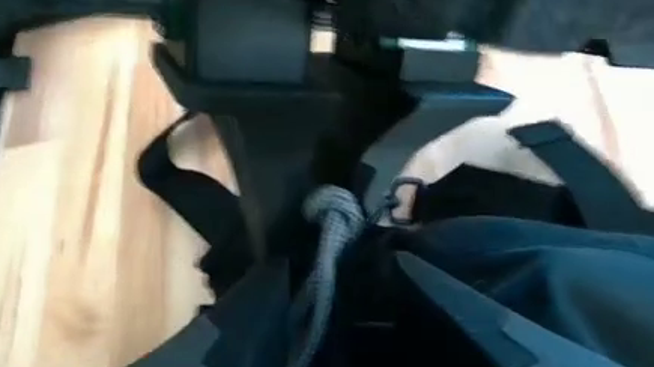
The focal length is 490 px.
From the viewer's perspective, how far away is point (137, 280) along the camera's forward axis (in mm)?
249

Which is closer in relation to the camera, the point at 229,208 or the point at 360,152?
the point at 360,152

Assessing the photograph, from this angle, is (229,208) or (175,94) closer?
(175,94)

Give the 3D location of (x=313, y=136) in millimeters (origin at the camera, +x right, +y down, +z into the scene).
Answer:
(-3, -11, 113)

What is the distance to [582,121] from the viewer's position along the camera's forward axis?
243 millimetres

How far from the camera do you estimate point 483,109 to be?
0.12m

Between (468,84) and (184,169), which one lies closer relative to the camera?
(468,84)

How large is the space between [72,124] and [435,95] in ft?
0.86

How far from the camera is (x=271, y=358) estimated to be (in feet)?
0.25

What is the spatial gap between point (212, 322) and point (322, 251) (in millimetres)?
45

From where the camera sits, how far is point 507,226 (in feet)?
0.48

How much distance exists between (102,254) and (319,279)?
19.5 cm

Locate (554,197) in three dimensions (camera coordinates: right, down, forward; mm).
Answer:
(89, 6, 196)

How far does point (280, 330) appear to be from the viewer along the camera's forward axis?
0.273ft

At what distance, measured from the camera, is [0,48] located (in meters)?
0.33

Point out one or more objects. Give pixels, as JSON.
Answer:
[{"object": "cord", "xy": [310, 297]}]

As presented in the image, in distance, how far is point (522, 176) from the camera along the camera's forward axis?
0.21 m

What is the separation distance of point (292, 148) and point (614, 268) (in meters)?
0.09
